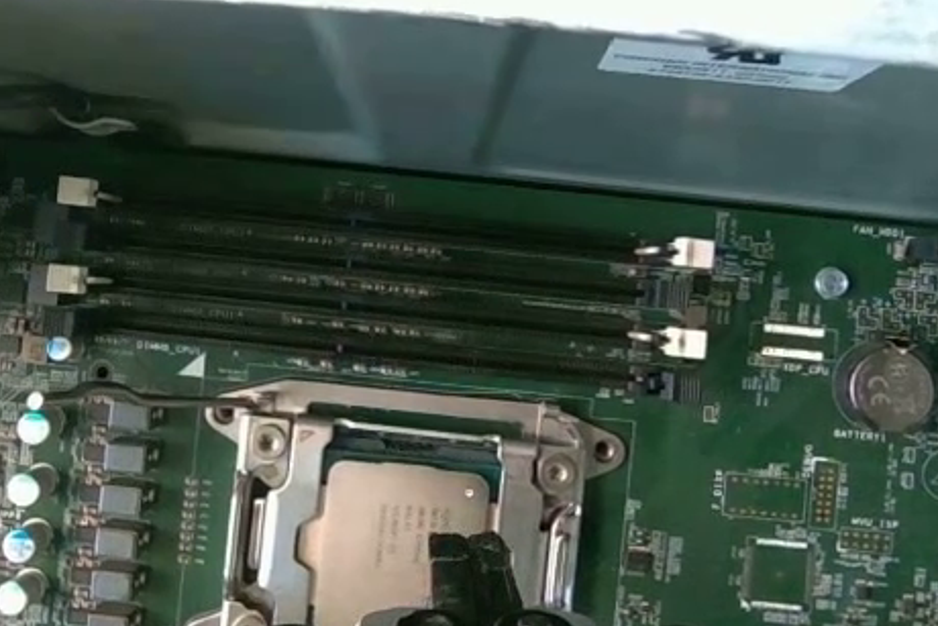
How wide does the hand have to open to take the coin battery @ <879, 390>?
0.023 metres
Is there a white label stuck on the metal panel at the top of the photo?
Yes, near the top right.
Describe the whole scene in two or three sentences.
The photo looks down on a green circuit board beside a grey metal panel. A processor sits in a metal socket frame near the bottom, below a row of long dark memory slots, with capacitors on the left and small electronic parts on the right. Black gripper fingers reach in from the bottom edge over the processor.
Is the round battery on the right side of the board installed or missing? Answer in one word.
Installed
